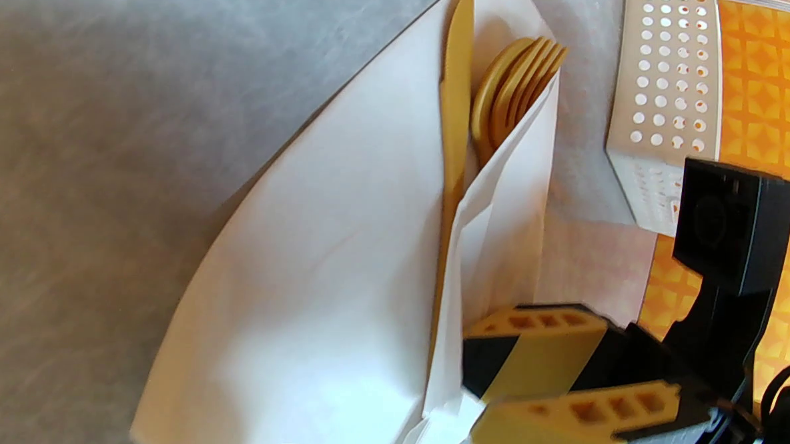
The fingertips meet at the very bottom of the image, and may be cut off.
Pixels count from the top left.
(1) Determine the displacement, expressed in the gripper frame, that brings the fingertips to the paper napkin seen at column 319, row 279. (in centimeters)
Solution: 0.8cm left / 1.9cm up / 3.8cm forward.
